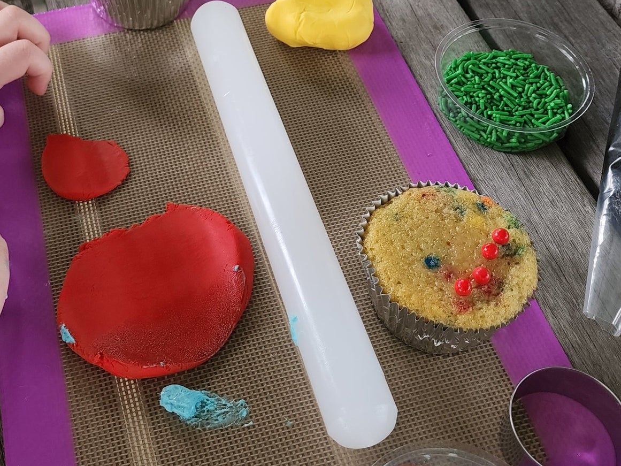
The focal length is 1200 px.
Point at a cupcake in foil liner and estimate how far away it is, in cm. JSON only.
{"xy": [404, 315], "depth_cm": 48.0}
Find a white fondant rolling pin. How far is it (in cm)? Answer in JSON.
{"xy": [294, 238], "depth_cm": 49.7}
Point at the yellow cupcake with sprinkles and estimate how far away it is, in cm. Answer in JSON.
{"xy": [446, 265], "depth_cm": 48.6}
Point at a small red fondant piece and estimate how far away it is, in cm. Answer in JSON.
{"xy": [158, 291], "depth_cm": 50.6}
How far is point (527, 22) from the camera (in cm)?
59.8
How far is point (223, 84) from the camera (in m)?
0.549
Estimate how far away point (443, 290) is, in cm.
47.8
